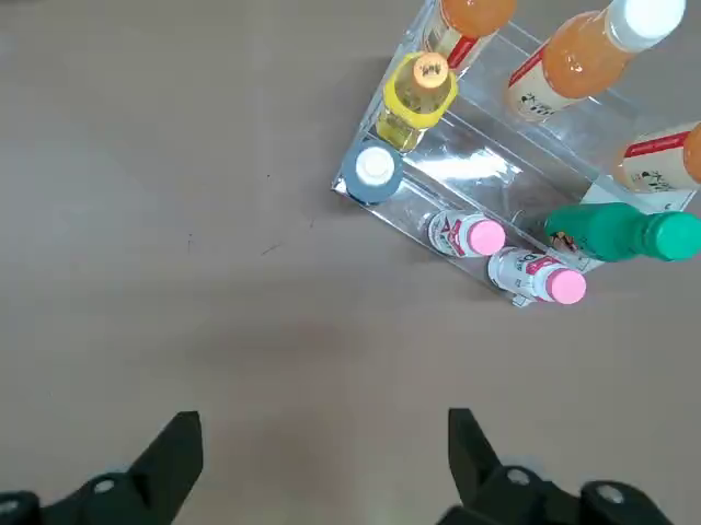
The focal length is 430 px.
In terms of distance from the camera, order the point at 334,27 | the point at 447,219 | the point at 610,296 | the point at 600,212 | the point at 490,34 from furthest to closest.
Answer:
the point at 610,296, the point at 334,27, the point at 447,219, the point at 600,212, the point at 490,34

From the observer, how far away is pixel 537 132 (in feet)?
1.514

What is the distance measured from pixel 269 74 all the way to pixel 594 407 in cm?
74.0

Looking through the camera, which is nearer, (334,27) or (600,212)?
(600,212)

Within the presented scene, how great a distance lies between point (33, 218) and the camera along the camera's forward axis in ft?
2.164

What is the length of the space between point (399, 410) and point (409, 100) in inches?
19.82

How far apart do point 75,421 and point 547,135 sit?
0.820 meters

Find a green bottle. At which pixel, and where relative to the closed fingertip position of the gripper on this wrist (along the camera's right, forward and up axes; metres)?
(618, 232), offset (0.278, 0.271, 0.087)

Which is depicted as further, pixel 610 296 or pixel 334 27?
pixel 610 296

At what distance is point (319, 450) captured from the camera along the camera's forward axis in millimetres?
704

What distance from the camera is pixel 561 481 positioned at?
0.710 meters

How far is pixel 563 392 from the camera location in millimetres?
691

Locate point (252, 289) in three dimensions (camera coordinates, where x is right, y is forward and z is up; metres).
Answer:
(-0.157, 0.672, -0.040)

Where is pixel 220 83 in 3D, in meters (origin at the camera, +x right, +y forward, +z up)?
(-0.198, 0.635, 0.273)

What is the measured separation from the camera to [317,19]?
62.3cm

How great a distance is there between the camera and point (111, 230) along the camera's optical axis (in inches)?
26.05

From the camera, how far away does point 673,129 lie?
0.397m

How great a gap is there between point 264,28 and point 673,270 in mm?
734
